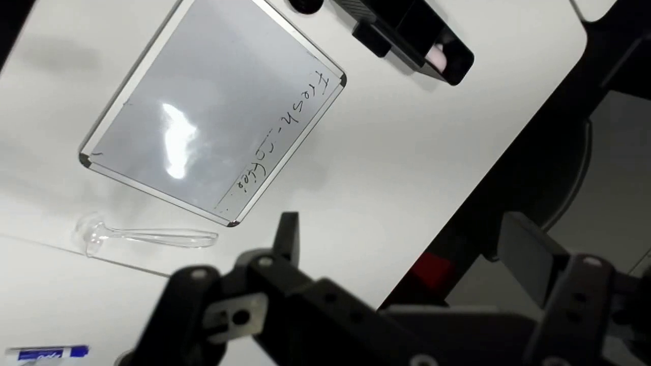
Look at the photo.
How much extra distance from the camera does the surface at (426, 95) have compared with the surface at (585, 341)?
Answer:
My estimate is 67.3 centimetres.
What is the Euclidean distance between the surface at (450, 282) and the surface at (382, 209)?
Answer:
My estimate is 229.9 centimetres.
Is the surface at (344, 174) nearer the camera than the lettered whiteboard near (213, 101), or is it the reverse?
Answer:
The lettered whiteboard near (213, 101) is closer.
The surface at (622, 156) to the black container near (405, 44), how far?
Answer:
Somewhere around 192.0 centimetres.
